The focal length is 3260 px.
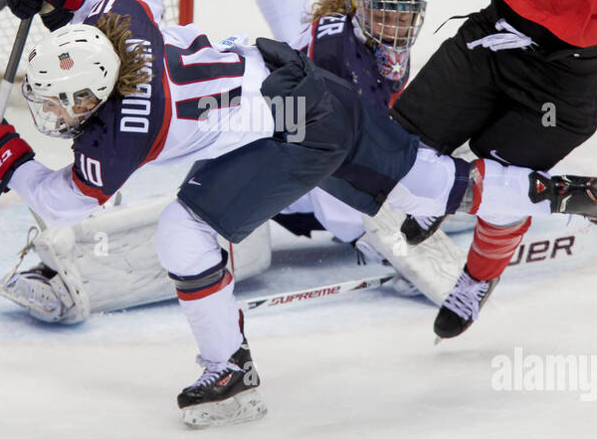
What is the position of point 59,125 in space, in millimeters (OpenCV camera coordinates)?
(-435, -170, 5914)

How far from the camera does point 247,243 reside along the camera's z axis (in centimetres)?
783

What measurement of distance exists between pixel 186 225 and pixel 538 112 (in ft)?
3.23

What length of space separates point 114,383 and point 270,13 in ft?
9.09

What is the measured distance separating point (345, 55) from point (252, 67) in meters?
1.02

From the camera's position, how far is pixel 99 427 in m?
6.43

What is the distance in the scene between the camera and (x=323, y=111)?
6.40 metres

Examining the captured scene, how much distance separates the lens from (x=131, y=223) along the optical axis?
24.7ft

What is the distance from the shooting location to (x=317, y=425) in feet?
21.4

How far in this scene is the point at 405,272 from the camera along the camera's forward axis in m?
7.77

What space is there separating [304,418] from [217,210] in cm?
55

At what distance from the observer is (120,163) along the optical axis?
19.3ft

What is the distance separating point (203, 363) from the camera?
6.48 metres

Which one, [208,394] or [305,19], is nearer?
[208,394]

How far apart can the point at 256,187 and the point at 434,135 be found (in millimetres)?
868

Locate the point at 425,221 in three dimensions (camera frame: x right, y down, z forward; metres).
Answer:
(0.29, 0.00, 7.35)

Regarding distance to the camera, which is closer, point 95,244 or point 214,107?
point 214,107

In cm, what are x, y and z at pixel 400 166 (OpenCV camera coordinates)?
(21, -11, 670)

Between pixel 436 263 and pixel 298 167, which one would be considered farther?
pixel 436 263

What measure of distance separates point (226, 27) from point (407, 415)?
4281 millimetres

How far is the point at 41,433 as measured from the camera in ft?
20.8
